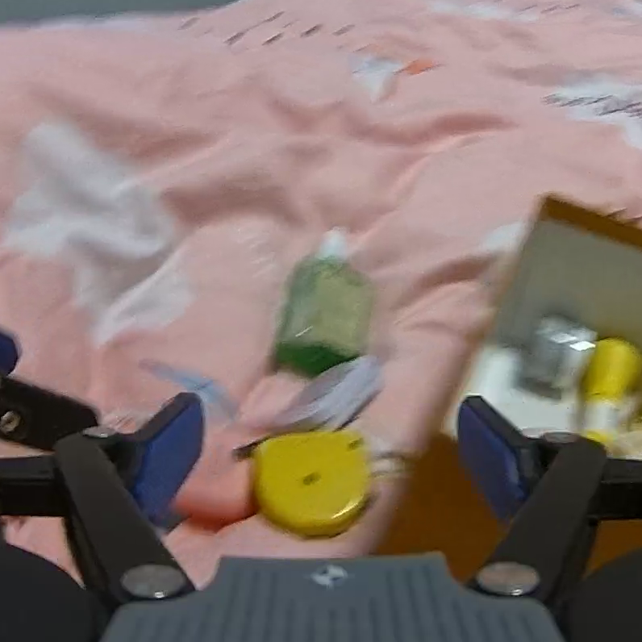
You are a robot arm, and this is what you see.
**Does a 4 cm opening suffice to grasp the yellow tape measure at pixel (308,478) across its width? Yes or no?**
no

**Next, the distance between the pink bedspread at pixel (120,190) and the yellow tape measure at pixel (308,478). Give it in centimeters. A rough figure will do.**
21 cm

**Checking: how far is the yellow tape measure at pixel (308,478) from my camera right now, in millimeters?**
265 mm

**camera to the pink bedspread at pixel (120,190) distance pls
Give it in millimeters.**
364 mm

